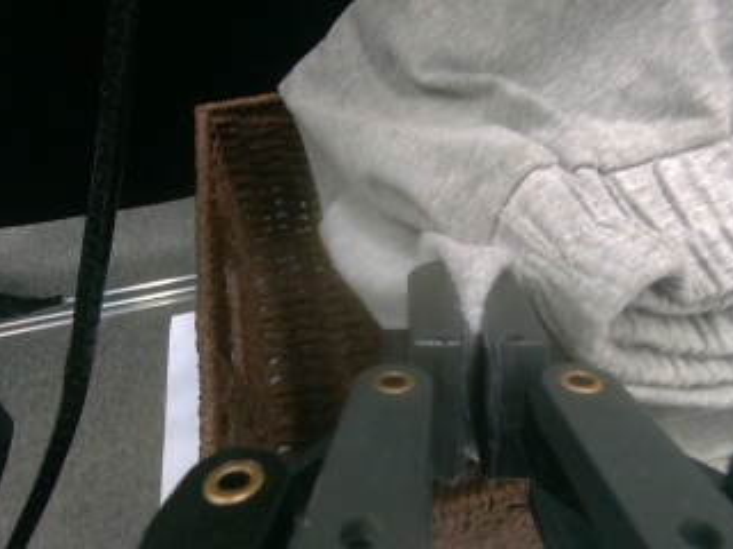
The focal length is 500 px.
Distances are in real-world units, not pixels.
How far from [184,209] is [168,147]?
0.382 meters

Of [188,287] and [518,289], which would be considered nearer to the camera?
[518,289]

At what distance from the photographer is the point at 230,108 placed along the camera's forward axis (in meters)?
0.309

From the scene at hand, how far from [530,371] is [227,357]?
0.152m

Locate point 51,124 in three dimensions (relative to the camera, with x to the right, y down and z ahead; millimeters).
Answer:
(-644, -308, 1068)

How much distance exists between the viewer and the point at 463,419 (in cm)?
8.2

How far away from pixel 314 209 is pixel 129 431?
859 millimetres

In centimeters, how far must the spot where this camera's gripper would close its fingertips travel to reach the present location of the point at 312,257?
27.5

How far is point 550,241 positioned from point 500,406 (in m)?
0.038

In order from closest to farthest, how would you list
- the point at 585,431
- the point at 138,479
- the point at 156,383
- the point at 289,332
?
1. the point at 585,431
2. the point at 289,332
3. the point at 138,479
4. the point at 156,383

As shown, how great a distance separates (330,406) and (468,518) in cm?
16.2

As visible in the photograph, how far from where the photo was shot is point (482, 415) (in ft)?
0.272

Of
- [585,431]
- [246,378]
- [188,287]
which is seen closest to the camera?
[585,431]

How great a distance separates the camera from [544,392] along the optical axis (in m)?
0.068

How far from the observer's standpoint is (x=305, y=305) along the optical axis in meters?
0.346

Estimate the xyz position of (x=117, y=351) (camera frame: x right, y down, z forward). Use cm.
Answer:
(-56.3, 17.5, 117.6)

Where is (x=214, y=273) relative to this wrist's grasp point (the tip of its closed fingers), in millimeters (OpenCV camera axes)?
(-82, -7, 106)

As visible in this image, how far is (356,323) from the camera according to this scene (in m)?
0.334

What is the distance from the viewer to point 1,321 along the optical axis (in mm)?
1259

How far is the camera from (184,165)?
1218mm

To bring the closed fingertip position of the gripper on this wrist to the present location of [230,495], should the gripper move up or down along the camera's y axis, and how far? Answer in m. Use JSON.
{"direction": "down", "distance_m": 0.019}

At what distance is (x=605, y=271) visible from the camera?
0.089 metres

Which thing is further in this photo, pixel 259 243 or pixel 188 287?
pixel 188 287

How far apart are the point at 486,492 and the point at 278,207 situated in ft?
0.905

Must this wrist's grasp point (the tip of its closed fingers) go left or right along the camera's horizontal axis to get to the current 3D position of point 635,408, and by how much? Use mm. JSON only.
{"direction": "right", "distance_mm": 18}

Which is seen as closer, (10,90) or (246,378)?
(246,378)

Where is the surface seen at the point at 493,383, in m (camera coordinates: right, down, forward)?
(0.020, 0.017, 0.078)
